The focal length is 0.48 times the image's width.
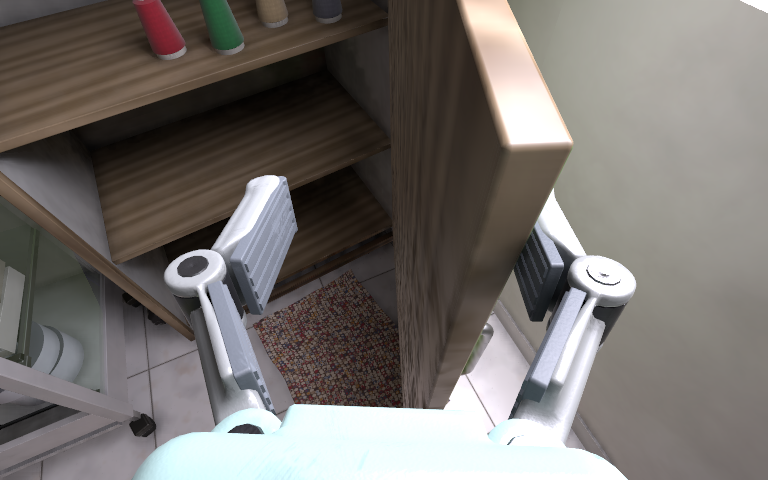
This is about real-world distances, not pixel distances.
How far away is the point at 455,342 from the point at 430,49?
0.143 meters

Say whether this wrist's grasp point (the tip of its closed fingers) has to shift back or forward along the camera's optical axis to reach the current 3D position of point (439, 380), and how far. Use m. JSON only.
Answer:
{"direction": "forward", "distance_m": 0.102}

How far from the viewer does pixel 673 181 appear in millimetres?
548

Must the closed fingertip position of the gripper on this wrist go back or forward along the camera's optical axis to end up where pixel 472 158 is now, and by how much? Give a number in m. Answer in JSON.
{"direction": "back", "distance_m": 0.026}

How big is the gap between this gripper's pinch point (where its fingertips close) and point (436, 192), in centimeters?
5.8

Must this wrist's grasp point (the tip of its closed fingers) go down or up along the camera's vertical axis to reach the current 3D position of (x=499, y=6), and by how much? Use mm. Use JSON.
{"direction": "up", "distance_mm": 62}

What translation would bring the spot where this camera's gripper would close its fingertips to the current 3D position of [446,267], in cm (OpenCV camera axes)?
(2.3, 2.1, 3.2)

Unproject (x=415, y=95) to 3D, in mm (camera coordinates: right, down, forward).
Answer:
(23, -104, 274)

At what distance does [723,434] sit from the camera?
0.624 m

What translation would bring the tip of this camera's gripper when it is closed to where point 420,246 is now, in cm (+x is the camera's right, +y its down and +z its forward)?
(2.3, 1.4, 15.5)

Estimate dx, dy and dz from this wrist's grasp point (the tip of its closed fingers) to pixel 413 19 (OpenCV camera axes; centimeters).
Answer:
(1.6, -14.3, 12.6)

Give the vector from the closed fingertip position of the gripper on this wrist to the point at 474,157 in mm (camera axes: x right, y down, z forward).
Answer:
(21, -14, -29)

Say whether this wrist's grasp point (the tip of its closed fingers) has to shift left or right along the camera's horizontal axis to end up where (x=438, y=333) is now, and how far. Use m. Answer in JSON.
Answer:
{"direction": "right", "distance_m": 0.025}

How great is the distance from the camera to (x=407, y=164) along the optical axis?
15.65 inches

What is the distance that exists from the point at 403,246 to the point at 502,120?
0.497 metres

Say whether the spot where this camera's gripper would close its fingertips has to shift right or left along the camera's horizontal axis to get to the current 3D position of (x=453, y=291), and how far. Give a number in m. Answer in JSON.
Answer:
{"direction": "right", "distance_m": 0.023}

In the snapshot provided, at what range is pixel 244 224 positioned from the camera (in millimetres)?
113

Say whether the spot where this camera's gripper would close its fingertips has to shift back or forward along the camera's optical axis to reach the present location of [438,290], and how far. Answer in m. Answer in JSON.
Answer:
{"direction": "forward", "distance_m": 0.062}

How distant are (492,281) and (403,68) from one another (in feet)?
1.052

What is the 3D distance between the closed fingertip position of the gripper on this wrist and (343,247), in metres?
1.247
